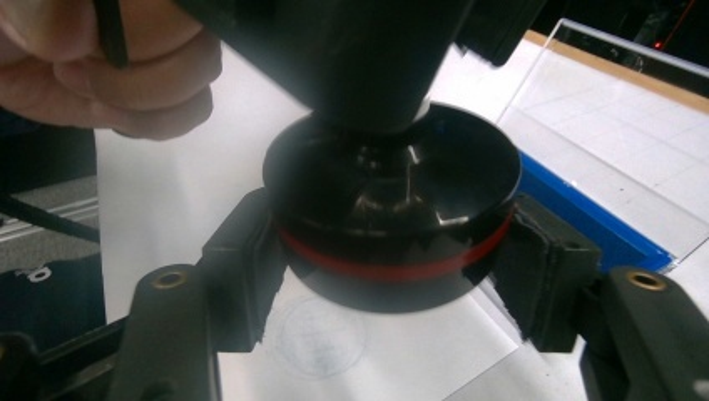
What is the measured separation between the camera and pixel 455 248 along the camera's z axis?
76 mm

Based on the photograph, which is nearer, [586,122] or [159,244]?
[159,244]

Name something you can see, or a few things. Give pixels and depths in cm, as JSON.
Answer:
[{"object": "tray", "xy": [586, 214], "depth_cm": 20.8}]

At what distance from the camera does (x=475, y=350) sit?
6.39 inches

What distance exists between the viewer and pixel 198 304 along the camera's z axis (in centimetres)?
6.2

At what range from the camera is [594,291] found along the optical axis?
7.1 centimetres

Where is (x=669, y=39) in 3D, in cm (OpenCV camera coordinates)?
(132.5, -67.6, 151.6)

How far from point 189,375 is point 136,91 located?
97mm

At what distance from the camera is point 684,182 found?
0.261 m

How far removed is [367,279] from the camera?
0.079 metres

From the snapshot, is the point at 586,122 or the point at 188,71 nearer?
the point at 188,71

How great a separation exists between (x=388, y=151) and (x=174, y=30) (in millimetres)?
75

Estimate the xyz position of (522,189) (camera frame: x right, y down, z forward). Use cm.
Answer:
(10.6, -0.7, 22.7)

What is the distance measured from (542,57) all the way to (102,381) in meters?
0.276

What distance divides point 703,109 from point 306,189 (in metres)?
0.215

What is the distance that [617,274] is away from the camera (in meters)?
0.066

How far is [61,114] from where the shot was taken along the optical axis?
0.134 metres

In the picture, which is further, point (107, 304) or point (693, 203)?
point (693, 203)
